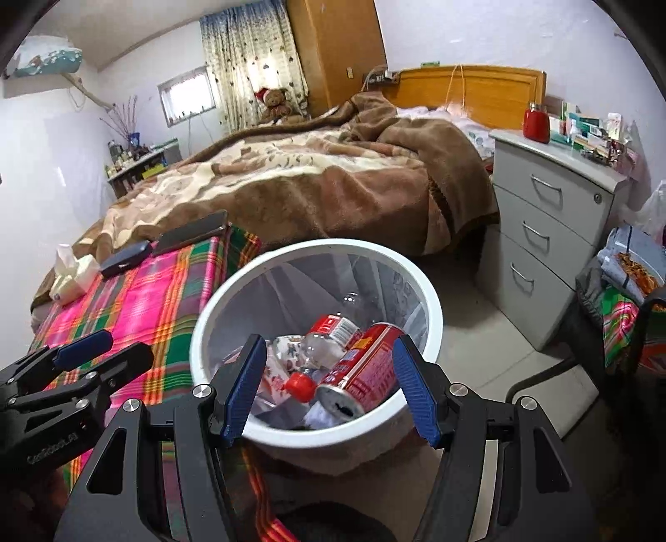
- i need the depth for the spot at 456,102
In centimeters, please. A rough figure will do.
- Roughly 93 cm from the viewpoint.
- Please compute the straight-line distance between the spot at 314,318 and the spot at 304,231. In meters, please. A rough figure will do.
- Around 0.30 m.
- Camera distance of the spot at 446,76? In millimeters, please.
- Somewhere near 912 mm.
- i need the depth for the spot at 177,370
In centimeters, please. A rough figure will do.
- 21 cm or so.
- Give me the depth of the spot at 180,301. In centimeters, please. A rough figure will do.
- It's 29 cm away.
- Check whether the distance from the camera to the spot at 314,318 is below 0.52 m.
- Yes.
